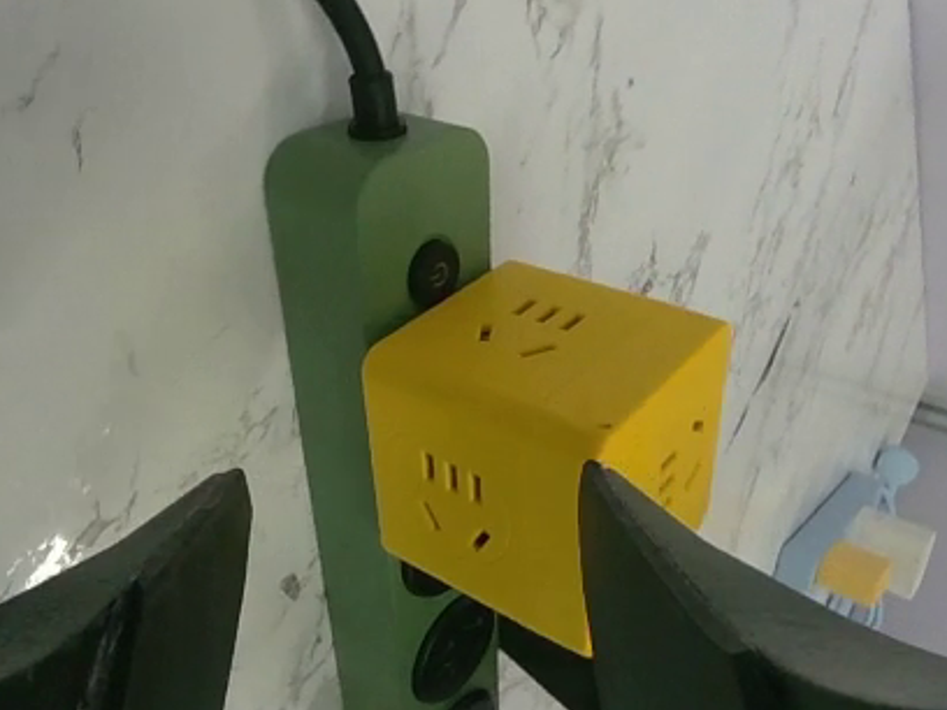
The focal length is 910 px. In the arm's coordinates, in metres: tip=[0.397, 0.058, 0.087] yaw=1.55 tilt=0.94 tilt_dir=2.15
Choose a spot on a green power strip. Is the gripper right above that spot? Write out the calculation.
Green power strip: pixel (377, 221)
Spot straight below the gripper: (149, 366)
Error right in the picture ≈ 0.039 m
Error up in the picture ≈ 0.029 m
Picture right, in the arm's axes = (cos(yaw), sin(yaw)) = (cos(1.55), sin(1.55)) = (0.021, 1.000)
Picture up, in the arm's axes = (-sin(yaw), cos(yaw)) = (-1.000, 0.021)
Move = error right × picture right + error up × picture up = 0.039 × (0.021, 1.000) + 0.029 × (-1.000, 0.021) = (-0.028, 0.040) m
Target = tip + move = (0.397, 0.058) + (-0.028, 0.040) = (0.369, 0.098) m
Distance to move = √((-0.028)² + 0.040²) = 0.049 m
Lined up (within 0.02 m)? 0.049 ≥ 0.02, so no
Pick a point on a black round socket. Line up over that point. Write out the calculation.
Black round socket: pixel (435, 272)
Spot straight below the gripper: (149, 366)
Error right in the picture ≈ 0.058 m
Error up in the picture ≈ 0.013 m
Picture right, in the arm's axes = (cos(yaw), sin(yaw)) = (cos(1.55), sin(1.55)) = (0.021, 1.000)
Picture up, in the arm's axes = (-sin(yaw), cos(yaw)) = (-1.000, 0.021)
Move = error right × picture right + error up × picture up = 0.058 × (0.021, 1.000) + 0.013 × (-1.000, 0.021) = (-0.012, 0.058) m
Target = tip + move = (0.397, 0.058) + (-0.012, 0.058) = (0.385, 0.116) m
Distance to move = √((-0.012)² + 0.058²) = 0.059 m
Lined up already (within 0.02 m)? 0.059 ≥ 0.02, so no
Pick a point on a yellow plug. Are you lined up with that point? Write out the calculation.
Yellow plug: pixel (541, 372)
Spot straight below the gripper: (149, 366)
Error right in the picture ≈ 0.048 m
Error up in the picture ≈ 0.001 m
Picture right, in the arm's axes = (cos(yaw), sin(yaw)) = (cos(1.55), sin(1.55)) = (0.021, 1.000)
Picture up, in the arm's axes = (-sin(yaw), cos(yaw)) = (-1.000, 0.021)
Move = error right × picture right + error up × picture up = 0.048 × (0.021, 1.000) + 0.001 × (-1.000, 0.021) = (0.000, 0.048) m
Target = tip + move = (0.397, 0.058) + (0.000, 0.048) = (0.397, 0.106) m
Distance to move = √(0.000² + 0.048²) = 0.048 m
Lined up (within 0.02 m)? 0.048 ≥ 0.02, so no
